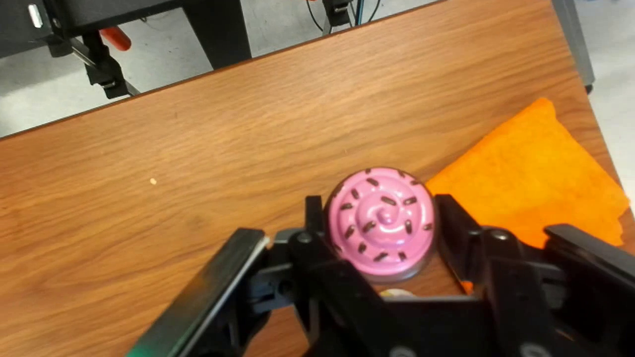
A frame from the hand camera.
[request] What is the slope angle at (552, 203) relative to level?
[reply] 2°.
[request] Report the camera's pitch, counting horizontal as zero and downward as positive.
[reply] 83°.
